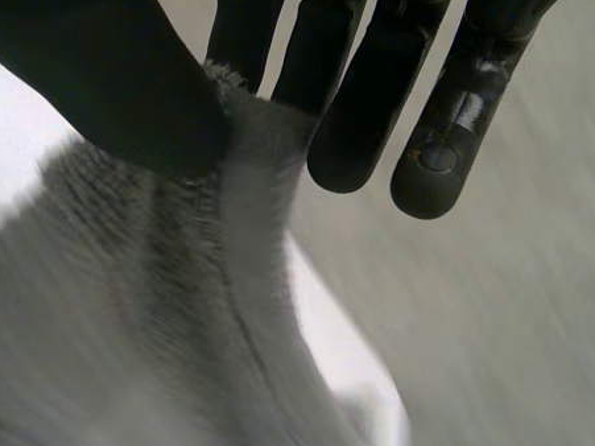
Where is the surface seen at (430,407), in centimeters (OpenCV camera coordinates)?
(17.6, 24.4, 70.8)

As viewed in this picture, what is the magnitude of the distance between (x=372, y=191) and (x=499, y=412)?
13.07 inches

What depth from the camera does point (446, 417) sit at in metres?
0.708

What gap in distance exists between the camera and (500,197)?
0.604 meters

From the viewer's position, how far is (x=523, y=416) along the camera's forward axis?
2.246 ft

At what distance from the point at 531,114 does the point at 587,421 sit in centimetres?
38.7

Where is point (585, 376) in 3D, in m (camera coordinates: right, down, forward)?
(0.346, 0.185, 0.651)

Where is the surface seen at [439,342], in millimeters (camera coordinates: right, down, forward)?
(180, 151, 677)

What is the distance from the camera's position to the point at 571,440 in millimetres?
681

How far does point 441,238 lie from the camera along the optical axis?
0.633 metres

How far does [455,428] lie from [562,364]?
0.161 meters

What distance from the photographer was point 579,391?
2.156 ft

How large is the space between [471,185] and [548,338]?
0.212 meters

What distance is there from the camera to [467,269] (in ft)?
2.097

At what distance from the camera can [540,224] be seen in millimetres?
605

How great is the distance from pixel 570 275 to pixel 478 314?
0.371 feet

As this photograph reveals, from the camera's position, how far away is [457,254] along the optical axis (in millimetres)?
636
